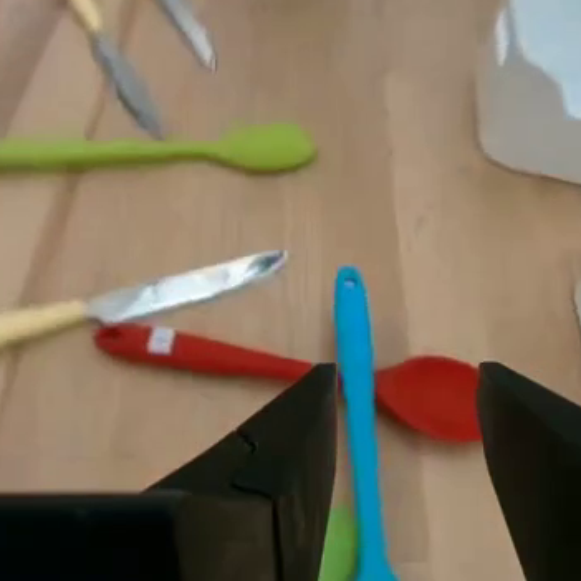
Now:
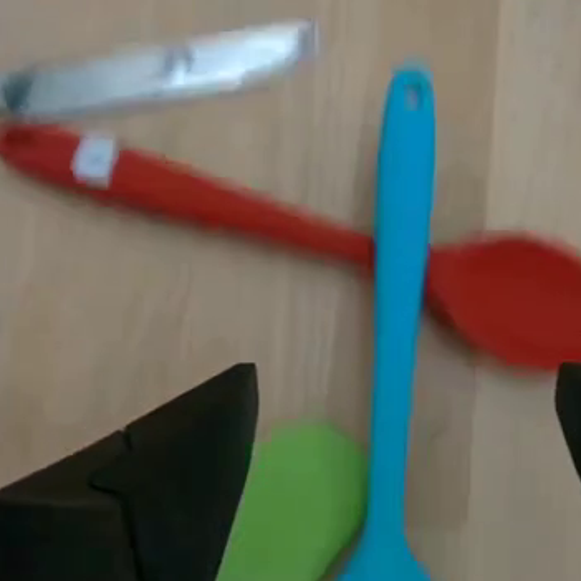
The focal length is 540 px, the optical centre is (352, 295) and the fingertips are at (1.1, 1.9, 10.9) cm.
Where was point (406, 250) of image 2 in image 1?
[360, 373]
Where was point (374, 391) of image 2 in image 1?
[353, 466]
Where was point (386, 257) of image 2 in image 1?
[348, 379]
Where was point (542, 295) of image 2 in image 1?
[451, 391]
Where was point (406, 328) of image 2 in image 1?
[367, 420]
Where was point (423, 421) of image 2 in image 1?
[388, 488]
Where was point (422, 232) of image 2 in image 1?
[369, 361]
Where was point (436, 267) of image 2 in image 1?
[380, 381]
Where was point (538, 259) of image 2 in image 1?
[447, 368]
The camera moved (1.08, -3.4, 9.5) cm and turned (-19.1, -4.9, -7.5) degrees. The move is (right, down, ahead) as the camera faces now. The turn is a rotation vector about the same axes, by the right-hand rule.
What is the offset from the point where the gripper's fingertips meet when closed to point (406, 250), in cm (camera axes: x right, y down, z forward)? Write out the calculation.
Match in image 1: (360, 373)
Lens distortion: small
Corrected for the turn = (360, 373) rotated by (19.1, 4.9, 7.5) degrees = (408, 195)
Shift in y = 195 - 250 = -55 px
Pixels from centre = 195 - 295 = -100 px
Depth = (focal length * move down - pixels from centre * move ahead) / shift = (540 * (-3.4) - (-100) * 9.5) / (-55) = (-1836 - (-950)) / (-55) = -886 / (-55) = 16.1 cm
Right of the camera = (x - centre x) * depth / focal length = (406 - 352) * 16.1 / 540 = 1.6 cm
Down from the camera = (y - centre y) * depth / focal length = (250 - 295) * 16.1 / 540 = -1.3 cm
From the fingertips = (right, down, depth) - fingertips = (1.6, -1.3, 16.1) - (1.1, 1.9, 10.9) = (0.5, -3.2, 5.2) cm
Between the fingers? no
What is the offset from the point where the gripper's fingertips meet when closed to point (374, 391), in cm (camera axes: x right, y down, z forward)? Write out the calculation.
Match in image 1: (353, 466)
Lens distortion: small
Corrected for the turn = (353, 466) rotated by (19.1, 4.9, 7.5) degrees = (389, 283)
Shift in y = 283 - 391 = -108 px
Pixels from centre = 283 - 295 = -12 px
Depth = (focal length * move down - pixels from centre * move ahead) / shift = (540 * (-3.4) - (-12) * 9.5) / (-108) = (-1836 - (-114)) / (-108) = -1722 / (-108) = 15.9 cm
Right of the camera = (x - centre x) * depth / focal length = (374 - 352) * 15.9 / 540 = 0.6 cm
Down from the camera = (y - centre y) * depth / focal length = (391 - 295) * 15.9 / 540 = 2.8 cm
From the fingertips = (right, down, depth) - fingertips = (0.6, 2.8, 15.9) - (1.1, 1.9, 10.9) = (-0.5, 0.9, 5.0) cm
Between the fingers? no
